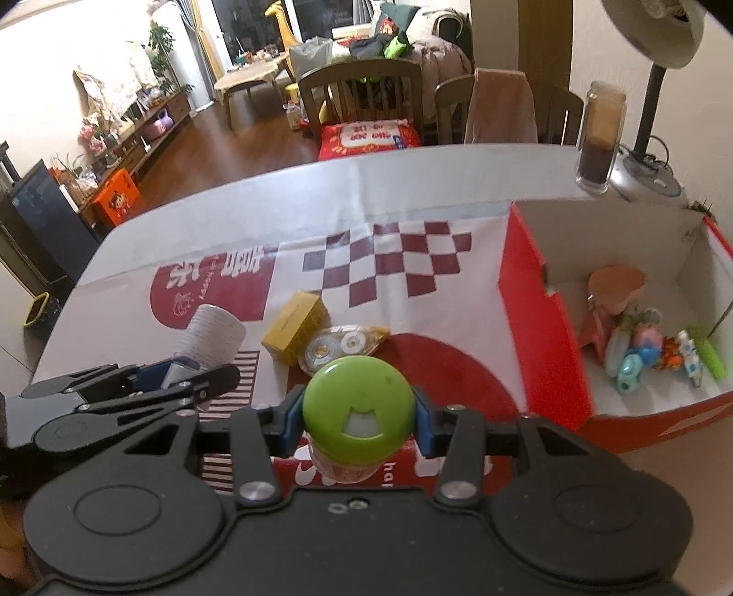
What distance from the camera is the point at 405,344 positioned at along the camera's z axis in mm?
317

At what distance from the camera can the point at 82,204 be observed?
5.961 ft

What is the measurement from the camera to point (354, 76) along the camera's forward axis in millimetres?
1013

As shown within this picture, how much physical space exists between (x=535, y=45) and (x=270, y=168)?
74.49 inches

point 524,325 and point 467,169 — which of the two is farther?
point 467,169

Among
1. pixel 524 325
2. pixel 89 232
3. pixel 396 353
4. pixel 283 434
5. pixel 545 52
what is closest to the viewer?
pixel 283 434

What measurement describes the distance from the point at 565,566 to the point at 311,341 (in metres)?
0.30

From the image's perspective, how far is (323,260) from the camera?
1.355ft

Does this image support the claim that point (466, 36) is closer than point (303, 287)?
No

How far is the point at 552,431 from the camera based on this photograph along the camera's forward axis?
2.98 inches

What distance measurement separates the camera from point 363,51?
1434mm

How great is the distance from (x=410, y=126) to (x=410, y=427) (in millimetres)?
1195

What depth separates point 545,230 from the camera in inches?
11.25

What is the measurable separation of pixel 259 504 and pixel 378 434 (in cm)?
6.0

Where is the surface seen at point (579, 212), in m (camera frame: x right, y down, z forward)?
(0.210, -0.097, 0.266)

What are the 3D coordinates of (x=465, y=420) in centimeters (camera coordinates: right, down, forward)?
(2.9, 3.0, 8.9)

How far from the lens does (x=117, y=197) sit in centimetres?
208.2
